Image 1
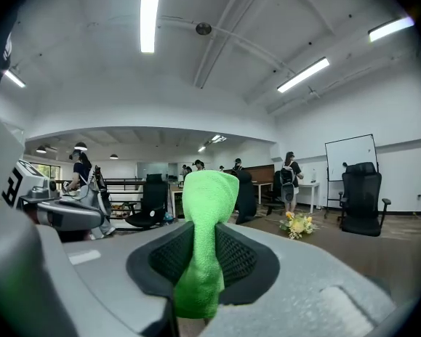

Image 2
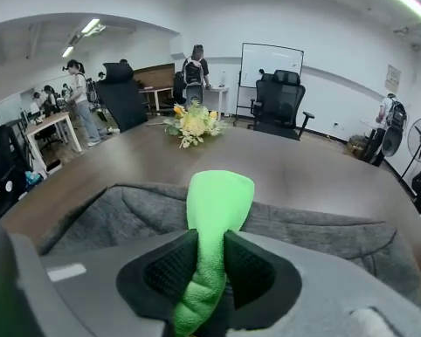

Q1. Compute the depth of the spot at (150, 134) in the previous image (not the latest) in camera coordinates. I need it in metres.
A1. 4.08 m

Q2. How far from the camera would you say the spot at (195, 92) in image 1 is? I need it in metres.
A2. 2.38 m

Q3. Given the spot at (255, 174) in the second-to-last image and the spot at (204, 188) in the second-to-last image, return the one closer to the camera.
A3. The spot at (204, 188) in the second-to-last image

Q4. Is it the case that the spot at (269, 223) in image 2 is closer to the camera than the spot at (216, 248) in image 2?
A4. Nope

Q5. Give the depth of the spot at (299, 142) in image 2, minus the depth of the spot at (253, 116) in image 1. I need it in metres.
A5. -2.59 m

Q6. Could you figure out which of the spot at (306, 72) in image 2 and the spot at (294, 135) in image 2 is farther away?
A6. The spot at (306, 72) in image 2

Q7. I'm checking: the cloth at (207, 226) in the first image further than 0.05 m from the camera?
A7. Yep

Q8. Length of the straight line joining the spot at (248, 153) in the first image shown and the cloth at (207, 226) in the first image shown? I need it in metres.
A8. 5.21 m

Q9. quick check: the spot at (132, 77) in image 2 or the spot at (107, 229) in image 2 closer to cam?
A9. The spot at (107, 229) in image 2

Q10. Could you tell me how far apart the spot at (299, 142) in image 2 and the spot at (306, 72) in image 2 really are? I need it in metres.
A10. 2.96 m

